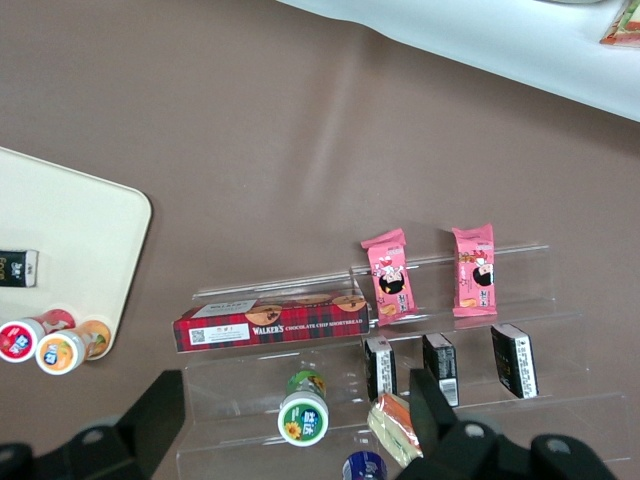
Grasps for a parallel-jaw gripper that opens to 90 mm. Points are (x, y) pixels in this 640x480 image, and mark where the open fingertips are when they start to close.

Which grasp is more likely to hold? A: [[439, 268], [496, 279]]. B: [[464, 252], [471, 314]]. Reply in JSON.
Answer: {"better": "A", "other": "too_narrow"}

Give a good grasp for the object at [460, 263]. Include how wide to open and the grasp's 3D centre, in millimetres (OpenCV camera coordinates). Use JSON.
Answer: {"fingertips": [[441, 273], [496, 288]], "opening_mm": 82, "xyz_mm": [203, 58, 542]}

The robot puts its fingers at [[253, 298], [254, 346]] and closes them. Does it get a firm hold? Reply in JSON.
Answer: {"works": true}

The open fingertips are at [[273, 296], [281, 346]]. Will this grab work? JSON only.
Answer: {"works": true}

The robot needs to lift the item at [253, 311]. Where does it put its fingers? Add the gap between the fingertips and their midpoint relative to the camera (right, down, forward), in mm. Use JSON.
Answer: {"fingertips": [[271, 297], [276, 345]], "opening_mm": 63, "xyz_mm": [-65, 105, 498]}

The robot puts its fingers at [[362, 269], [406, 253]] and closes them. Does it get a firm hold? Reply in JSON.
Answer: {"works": true}

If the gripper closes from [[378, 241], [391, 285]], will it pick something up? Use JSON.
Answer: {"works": false, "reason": "too_narrow"}

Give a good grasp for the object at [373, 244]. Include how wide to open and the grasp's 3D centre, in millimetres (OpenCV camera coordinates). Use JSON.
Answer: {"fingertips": [[358, 264], [412, 272]], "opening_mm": 77, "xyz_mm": [86, 39, 541]}

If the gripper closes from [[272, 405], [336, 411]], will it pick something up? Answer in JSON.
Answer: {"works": true}

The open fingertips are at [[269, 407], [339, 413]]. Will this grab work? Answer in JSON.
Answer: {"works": true}

